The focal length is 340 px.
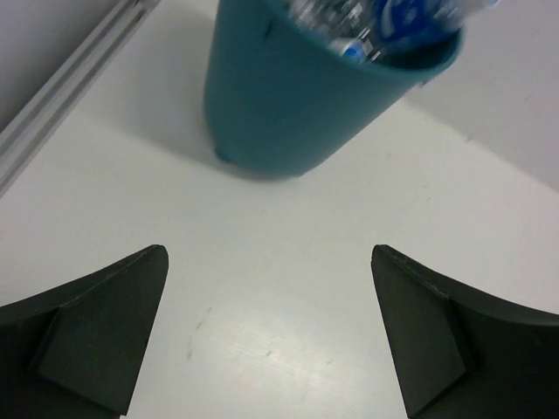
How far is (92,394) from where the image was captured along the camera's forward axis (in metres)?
0.093

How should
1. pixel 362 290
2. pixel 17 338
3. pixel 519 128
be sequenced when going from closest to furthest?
pixel 17 338
pixel 362 290
pixel 519 128

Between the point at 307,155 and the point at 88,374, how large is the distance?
364 mm

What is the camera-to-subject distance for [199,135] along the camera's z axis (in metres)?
0.488

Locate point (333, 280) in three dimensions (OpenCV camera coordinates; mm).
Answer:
(73, 95, 486)

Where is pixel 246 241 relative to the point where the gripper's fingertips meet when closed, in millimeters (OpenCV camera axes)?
(-41, 20, 310)

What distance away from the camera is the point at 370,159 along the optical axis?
0.591 metres

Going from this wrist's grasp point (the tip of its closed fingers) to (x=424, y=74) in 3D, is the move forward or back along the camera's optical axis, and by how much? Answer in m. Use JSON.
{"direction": "forward", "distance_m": 0.130}

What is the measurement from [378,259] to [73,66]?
522 millimetres

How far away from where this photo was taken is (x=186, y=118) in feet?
1.606

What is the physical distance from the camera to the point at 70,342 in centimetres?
8.3

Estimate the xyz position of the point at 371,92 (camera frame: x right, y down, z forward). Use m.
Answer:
(0.078, -0.106, 0.296)

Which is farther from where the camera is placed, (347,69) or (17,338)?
(347,69)

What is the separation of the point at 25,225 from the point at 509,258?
2.492 ft

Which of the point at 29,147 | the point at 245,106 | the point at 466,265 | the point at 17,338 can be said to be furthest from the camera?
the point at 466,265

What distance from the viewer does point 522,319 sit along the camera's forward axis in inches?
2.63

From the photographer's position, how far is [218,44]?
350 millimetres

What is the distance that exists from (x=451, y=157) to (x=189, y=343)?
22.95 inches

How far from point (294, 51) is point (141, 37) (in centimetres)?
35.2

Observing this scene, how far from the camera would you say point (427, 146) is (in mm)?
655

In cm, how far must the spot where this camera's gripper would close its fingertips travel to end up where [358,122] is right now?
24.8

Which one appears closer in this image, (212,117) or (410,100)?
(212,117)

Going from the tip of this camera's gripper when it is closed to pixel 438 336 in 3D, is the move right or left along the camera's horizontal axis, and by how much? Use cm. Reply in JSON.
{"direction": "right", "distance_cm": 4.6}

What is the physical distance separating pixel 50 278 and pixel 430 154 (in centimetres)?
63.2

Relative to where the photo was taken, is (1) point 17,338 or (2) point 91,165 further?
(2) point 91,165

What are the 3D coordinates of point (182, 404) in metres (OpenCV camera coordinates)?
(-0.108, 0.208, 0.369)

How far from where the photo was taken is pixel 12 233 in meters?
0.367
